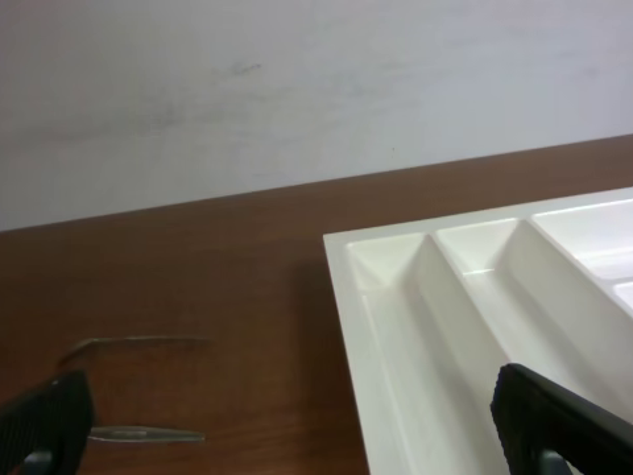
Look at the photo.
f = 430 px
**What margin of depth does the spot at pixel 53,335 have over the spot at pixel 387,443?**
About 17.7 centimetres.

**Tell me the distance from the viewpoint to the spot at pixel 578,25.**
About 54.7 centimetres.

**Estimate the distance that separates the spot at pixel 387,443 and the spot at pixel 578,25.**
About 57.6 centimetres.

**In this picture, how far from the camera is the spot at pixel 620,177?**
About 51.7 centimetres.

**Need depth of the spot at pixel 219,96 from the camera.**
About 55.0 centimetres.

